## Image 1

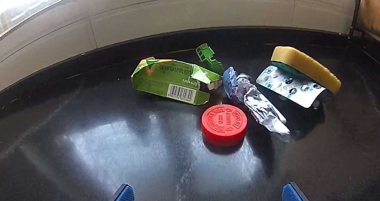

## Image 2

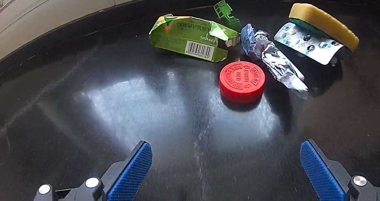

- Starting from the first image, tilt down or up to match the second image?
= down
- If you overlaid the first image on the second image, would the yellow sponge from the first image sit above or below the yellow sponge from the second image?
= below
